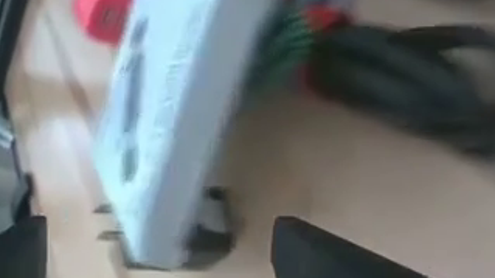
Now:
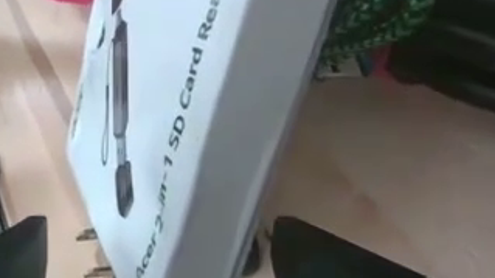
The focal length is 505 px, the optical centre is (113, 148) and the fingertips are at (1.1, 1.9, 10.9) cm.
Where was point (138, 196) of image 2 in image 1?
[138, 164]
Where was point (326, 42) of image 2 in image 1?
[256, 68]
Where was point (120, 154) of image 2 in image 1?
[127, 143]
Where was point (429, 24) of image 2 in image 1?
[318, 59]
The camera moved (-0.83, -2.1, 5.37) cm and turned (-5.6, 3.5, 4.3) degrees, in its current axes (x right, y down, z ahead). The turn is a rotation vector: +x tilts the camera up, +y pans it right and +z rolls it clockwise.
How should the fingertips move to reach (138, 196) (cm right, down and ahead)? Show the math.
In image 1: (138, 164)
Lens distortion: small
Corrected for the turn = (138, 164) rotated by (5.6, -3.5, -4.3) degrees = (106, 114)
Parallax in y = 114 − 196 = -82 px
Pixels from centre = 114 − 148 = -34 px
Depth = (focal length × move down − pixels from centre × move ahead) ÷ parallax = (505 × (-2.1) − (-34) × 5.37) ÷ (-82) = (-1060.5 − (-182.58)) ÷ (-82) = -877.92 ÷ (-82) = 10.7 cm
Right of the camera = (x − centre x) × depth ÷ focal length = (138 − 113) × 10.7 ÷ 505 = 0.5 cm
Down from the camera = (y − centre y) × depth ÷ focal length = (196 − 148) × 10.7 ÷ 505 = 1.0 cm
From the fingertips = (right, down, depth) − fingertips = (0.5, 1.0, 10.7) − (1.1, 1.9, 10.9) = (-0.6, -0.9, -0.2) cm
Between the fingers? yes
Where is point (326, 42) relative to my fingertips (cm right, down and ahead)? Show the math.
In image 1: (256, 68)
Lens distortion: small
Corrected for the turn = (256, 68) rotated by (5.6, -3.5, -4.3) degrees = (218, 9)
Parallax in x = 218 − 326 = -108 px
Pixels from centre = 218 − 113 = 105 px
Depth = (focal length × move right − pixels from centre × move ahead) ÷ parallax = (505 × (-0.83) − 105 × 5.37) ÷ (-108) = (-419.15 − 563.85) ÷ (-108) = -983 ÷ (-108) = 9.1 cm
Right of the camera = (x − centre x) × depth ÷ focal length = (326 − 113) × 9.1 ÷ 505 = 3.8 cm
Down from the camera = (y − centre y) × depth ÷ focal length = (42 − 148) × 9.1 ÷ 505 = -1.9 cm
From the fingertips = (right, down, depth) − fingertips = (3.8, -1.9, 9.1) − (1.1, 1.9, 10.9) = (2.7, -3.8, -1.8) cm
Between the fingers? no
